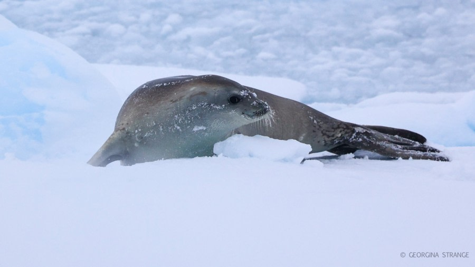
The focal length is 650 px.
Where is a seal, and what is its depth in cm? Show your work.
Position in the image: (230, 114)
Edge pixels: (119, 117), (446, 159)
Apparent size = sqrt((446 - 119)^2 + (159 - 117)^2) = 330 px
Actual size ≈ 180.0 cm
Distance from the camera = focal length * actual size / apparent size = 650 * 180.0 / 330 = 354.5 cm
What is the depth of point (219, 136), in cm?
351.2
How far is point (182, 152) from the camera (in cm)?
347.3
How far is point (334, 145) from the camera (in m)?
4.371
